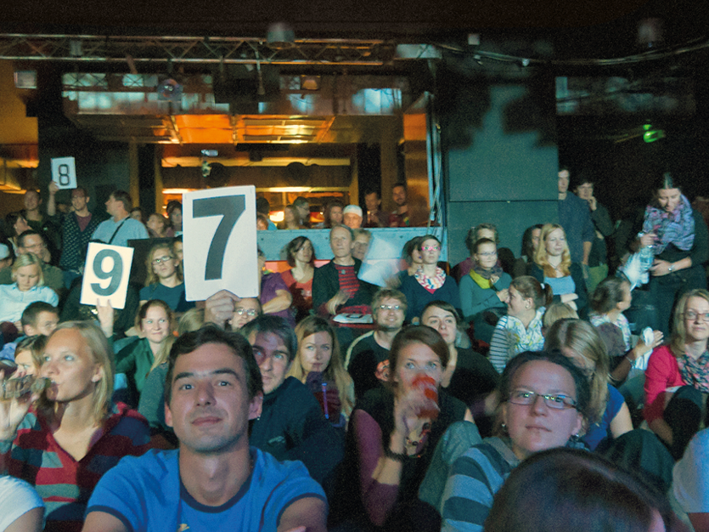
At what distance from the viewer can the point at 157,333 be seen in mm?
4781

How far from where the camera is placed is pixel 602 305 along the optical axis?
5.22m

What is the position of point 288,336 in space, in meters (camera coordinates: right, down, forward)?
(-0.30, 0.32, 3.50)

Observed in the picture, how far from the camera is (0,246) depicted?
290 inches

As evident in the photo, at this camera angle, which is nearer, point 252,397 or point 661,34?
point 252,397

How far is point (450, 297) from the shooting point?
6088 mm

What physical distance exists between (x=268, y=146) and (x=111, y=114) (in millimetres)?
4181

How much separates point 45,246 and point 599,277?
587 centimetres

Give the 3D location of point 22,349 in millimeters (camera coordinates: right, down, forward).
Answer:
(-1546, 393, 3598)

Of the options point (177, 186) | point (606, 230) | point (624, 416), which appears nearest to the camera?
point (624, 416)

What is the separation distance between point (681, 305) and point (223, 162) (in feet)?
39.7

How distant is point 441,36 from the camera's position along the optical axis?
9.88 metres

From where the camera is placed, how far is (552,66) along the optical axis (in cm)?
999

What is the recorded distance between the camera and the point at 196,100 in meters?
12.0

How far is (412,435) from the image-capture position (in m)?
3.03

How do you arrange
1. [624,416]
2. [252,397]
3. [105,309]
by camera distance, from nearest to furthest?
[252,397]
[624,416]
[105,309]

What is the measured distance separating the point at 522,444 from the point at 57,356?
175 cm

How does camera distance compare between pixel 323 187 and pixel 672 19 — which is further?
pixel 323 187

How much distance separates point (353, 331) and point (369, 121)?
7570mm

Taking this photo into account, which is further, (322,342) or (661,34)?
(661,34)

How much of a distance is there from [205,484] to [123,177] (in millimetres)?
11507

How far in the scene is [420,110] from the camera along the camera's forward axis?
1079 centimetres

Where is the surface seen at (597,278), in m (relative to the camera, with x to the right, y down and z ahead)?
(2.65, 0.15, 8.49)
